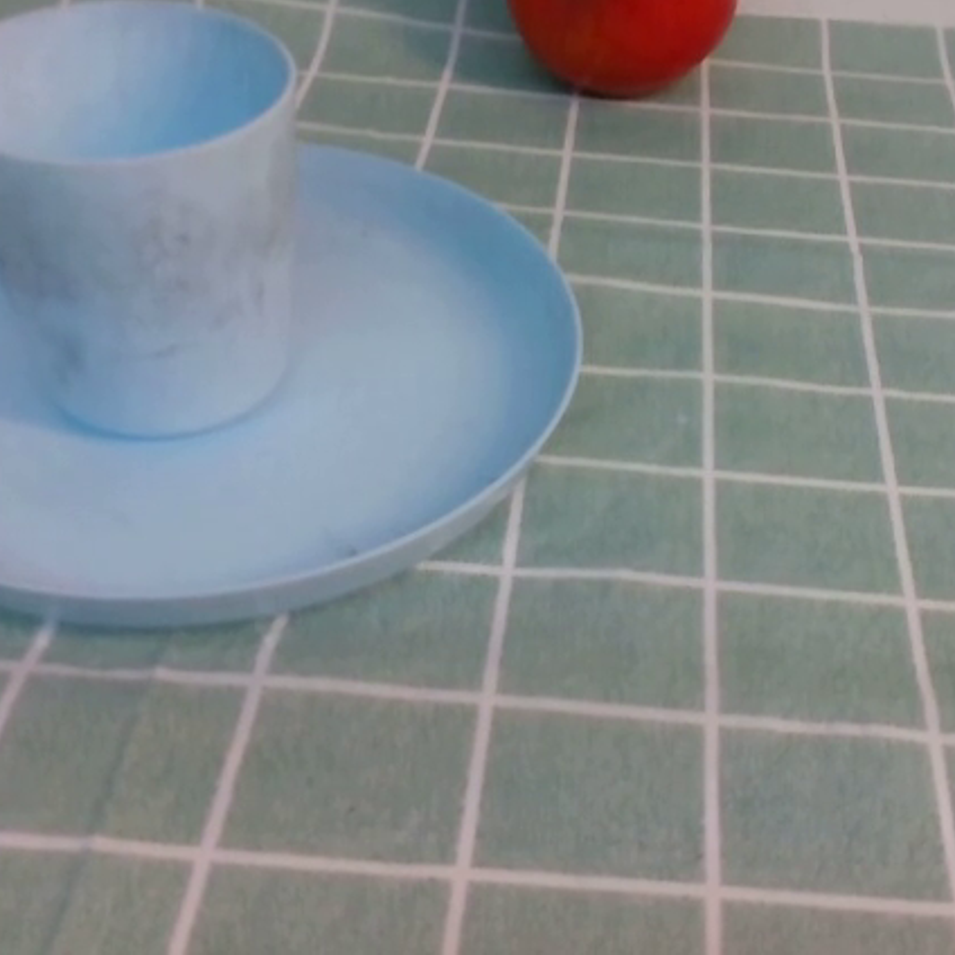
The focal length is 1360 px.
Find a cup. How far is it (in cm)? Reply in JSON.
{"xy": [145, 212], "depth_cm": 29.4}
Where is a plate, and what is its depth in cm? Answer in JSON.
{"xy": [406, 393], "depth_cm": 37.4}
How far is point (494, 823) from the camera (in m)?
0.288
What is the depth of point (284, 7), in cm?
54.1
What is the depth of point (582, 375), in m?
0.393
